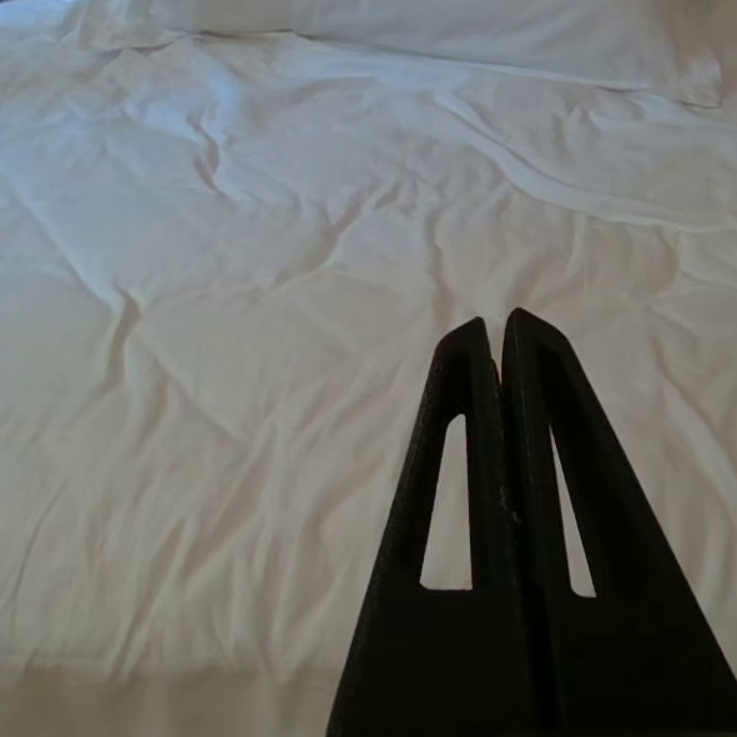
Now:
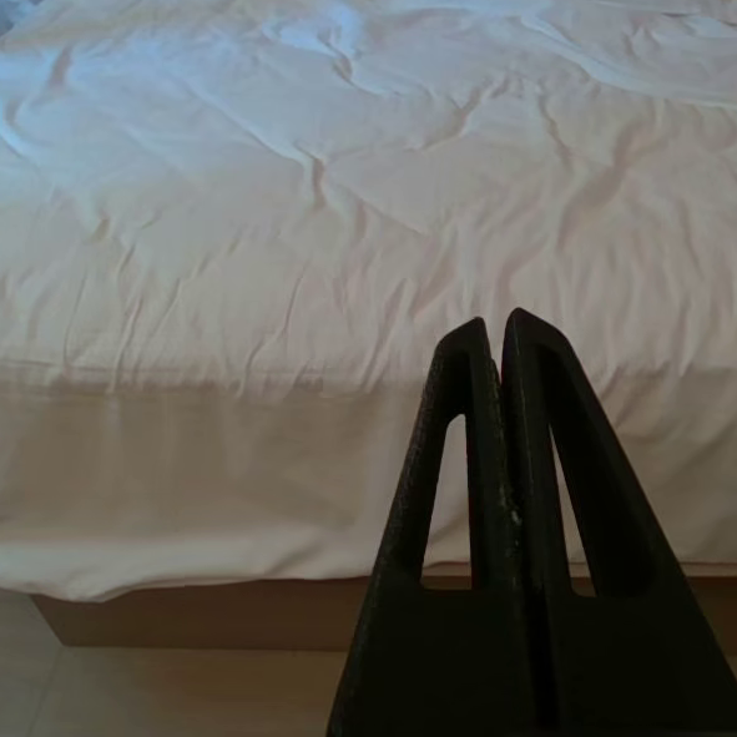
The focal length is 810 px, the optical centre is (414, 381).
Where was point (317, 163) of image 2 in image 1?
[131, 310]
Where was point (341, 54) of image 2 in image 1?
[210, 141]
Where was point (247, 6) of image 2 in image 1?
[119, 73]
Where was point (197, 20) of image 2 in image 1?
[54, 92]
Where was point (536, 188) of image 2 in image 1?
[396, 361]
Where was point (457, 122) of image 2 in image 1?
[321, 249]
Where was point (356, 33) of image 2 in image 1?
[232, 112]
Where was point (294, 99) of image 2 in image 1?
[132, 209]
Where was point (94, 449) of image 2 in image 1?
out of view
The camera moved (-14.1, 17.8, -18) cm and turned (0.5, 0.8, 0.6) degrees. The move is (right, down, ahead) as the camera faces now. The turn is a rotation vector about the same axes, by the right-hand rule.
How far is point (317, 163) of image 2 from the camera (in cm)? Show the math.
Match in image 1: (131, 310)
Lens distortion: small
Without the rotation = (131, 310) rotated by (-0.5, -0.8, -0.6) degrees = (118, 320)
Disparity in x = 118 − 317 = -199 px
Pixels from centre = 118 − 414 = -296 px
Depth = (focal length × move right − pixels from centre × move ahead) / disparity = (810 × (-14.1) − (-296) × (-18)) / (-199) = (-11421 − 5328) / (-199) = -16749 / (-199) = 84.2 cm
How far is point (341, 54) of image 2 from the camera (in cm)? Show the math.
Match in image 1: (210, 141)
Lens distortion: small
Without the rotation = (210, 141) rotated by (-0.5, -0.8, -0.6) degrees = (196, 150)
Disparity in x = 196 − 341 = -145 px
Pixels from centre = 196 − 414 = -218 px
Depth = (focal length × move right − pixels from centre × move ahead) / disparity = (810 × (-14.1) − (-218) × (-18)) / (-145) = (-11421 − 3924) / (-145) = -15345 / (-145) = 105.8 cm
